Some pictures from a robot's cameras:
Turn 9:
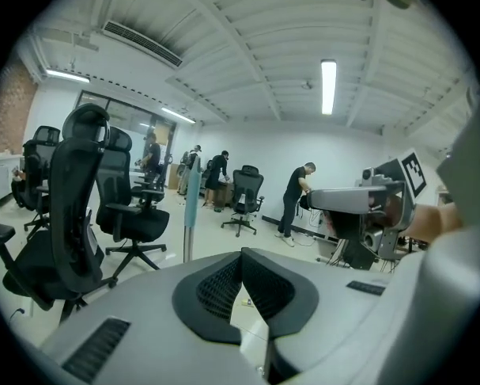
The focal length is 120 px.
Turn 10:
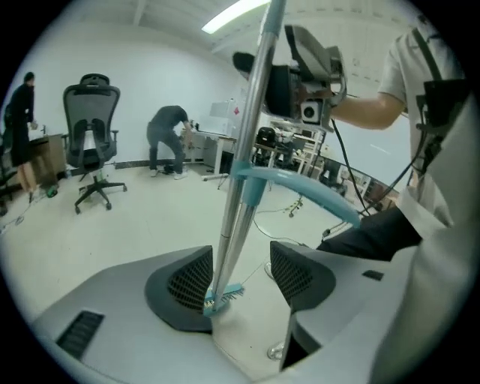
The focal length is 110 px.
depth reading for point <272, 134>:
1.46 meters.
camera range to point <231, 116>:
2.21 meters.
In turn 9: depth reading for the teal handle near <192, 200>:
0.18 meters.
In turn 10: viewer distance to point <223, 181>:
2.02 meters.
